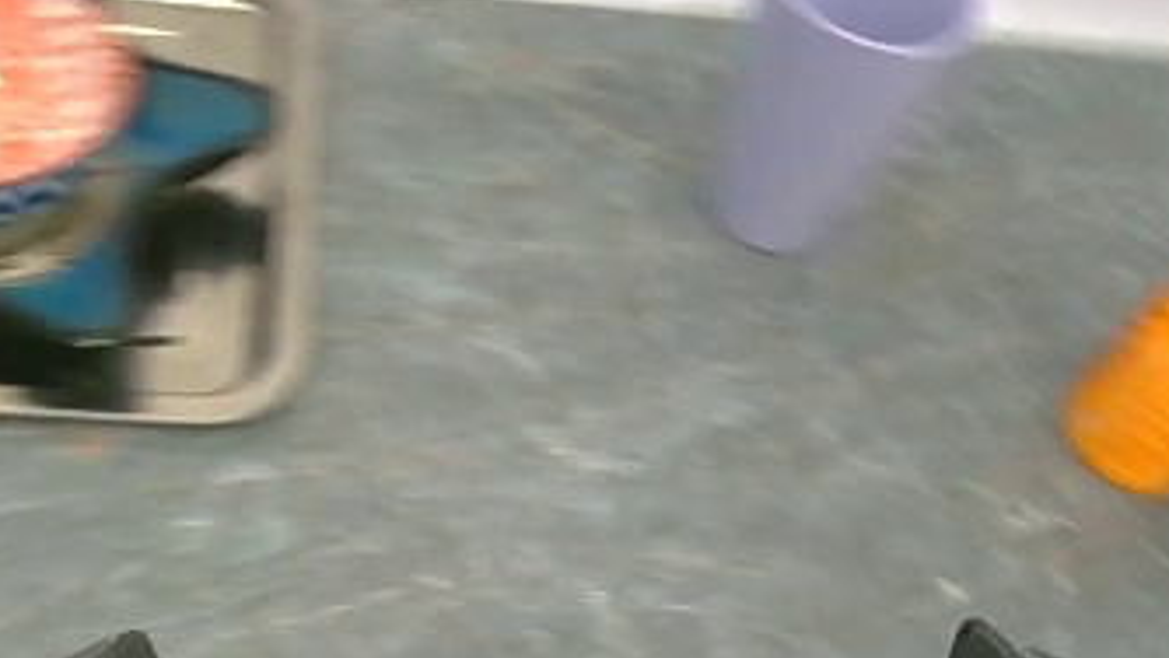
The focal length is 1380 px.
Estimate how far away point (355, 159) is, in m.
0.595
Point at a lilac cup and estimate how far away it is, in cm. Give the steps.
Location: (824, 82)
Edges: (744, 60), (927, 108)
Size in pixels = √((927 − 744)² + (108 − 60)²) = 189 px
True size ≈ 7.5 cm
Depth = focal length × true size / size in pixels = 1380 × 7.5 / 189 = 54.8 cm
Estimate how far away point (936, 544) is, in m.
0.546
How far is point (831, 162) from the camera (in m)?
0.561
